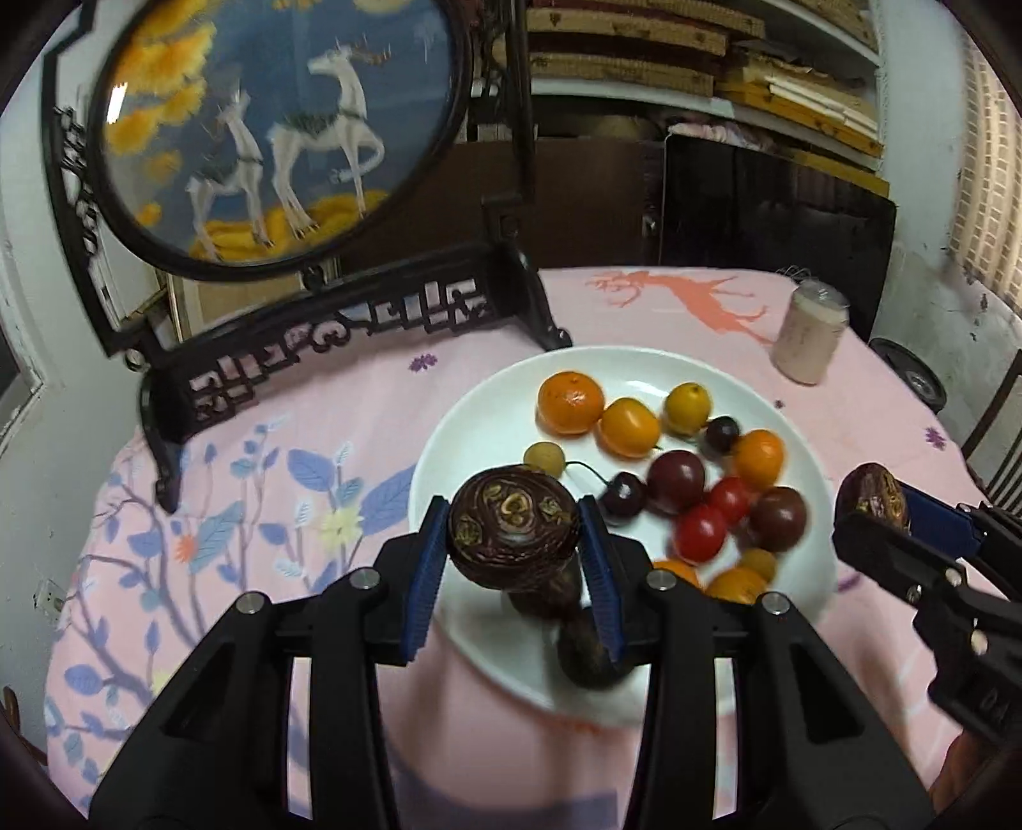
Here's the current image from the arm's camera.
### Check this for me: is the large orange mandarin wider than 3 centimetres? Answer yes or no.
Yes

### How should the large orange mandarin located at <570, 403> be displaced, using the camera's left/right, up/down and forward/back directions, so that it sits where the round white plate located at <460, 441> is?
Left: 6.9 centimetres / down: 2.4 centimetres / back: 0.8 centimetres

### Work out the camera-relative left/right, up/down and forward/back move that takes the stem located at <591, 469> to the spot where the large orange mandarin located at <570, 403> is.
Left: 1.3 centimetres / up: 4.2 centimetres / forward: 0.6 centimetres

